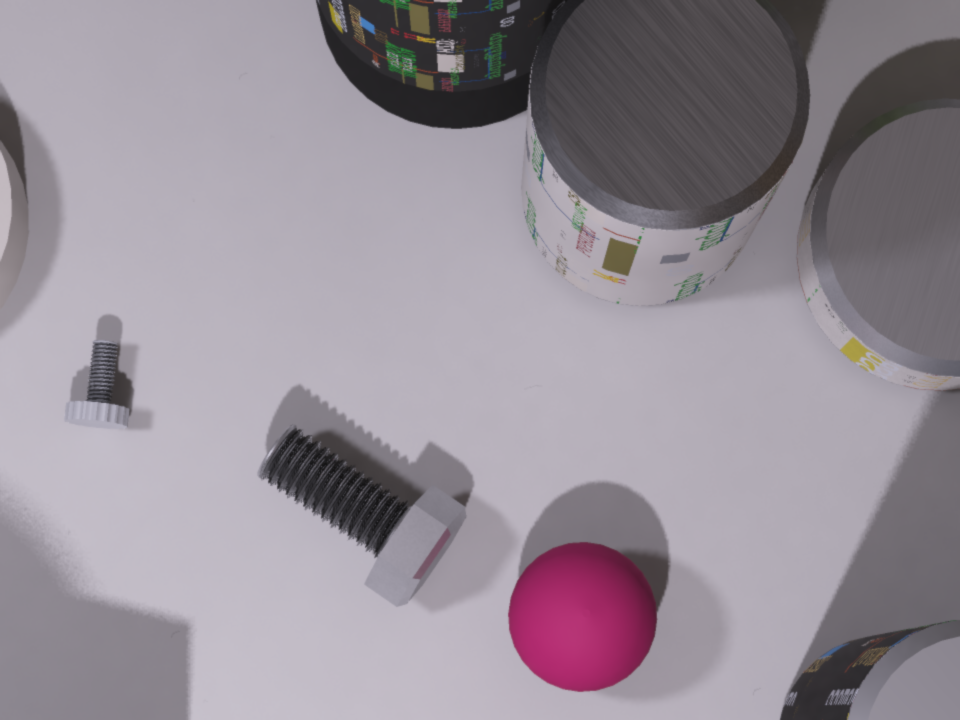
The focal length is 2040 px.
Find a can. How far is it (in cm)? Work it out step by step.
Pixel: (658, 140)
Opposite edges: (524, 153), (796, 153)
Apparent size = 796 - 524 = 272 px
Real size ≈ 7.7 cm
Distance from the camera = focal length * real size / apparent size = 2040 * 7.7 / 272 = 57.8 cm
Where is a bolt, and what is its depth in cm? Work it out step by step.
Pixel: (367, 513)
Opposite edges: (271, 447), (437, 561)
Apparent size = sqrt((437 - 271)^2 + (561 - 447)^2) = 201 px
Real size ≈ 6.1 cm
Distance from the camera = focal length * real size / apparent size = 2040 * 6.1 / 201 = 61.9 cm
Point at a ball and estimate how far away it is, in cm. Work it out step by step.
Pixel: (582, 617)
Opposite edges: (529, 564), (635, 669)
Apparent size = sqrt((635 - 529)^2 + (669 - 564)^2) = 149 px
Real size ≈ 4.3 cm
Distance from the camera = focal length * real size / apparent size = 2040 * 4.3 / 149 = 58.9 cm
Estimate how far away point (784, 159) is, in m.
0.53
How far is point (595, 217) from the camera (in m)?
0.54
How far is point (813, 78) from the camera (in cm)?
64.9
